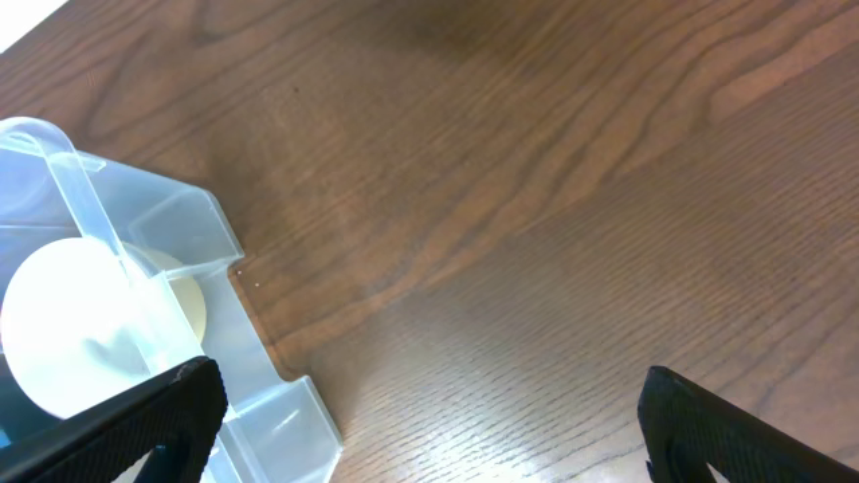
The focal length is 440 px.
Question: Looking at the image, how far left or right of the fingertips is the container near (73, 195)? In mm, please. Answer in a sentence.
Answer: The TCP must translate sideways to align with the container, by 171mm to the left.

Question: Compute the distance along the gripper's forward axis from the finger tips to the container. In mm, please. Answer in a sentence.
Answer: The container lies ahead of the gripper tips, along the gripper axis, by 125mm.

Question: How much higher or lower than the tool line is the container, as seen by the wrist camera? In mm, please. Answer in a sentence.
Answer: In the gripper's own frame, the container's up/down displacement from the approach line is 4mm up.

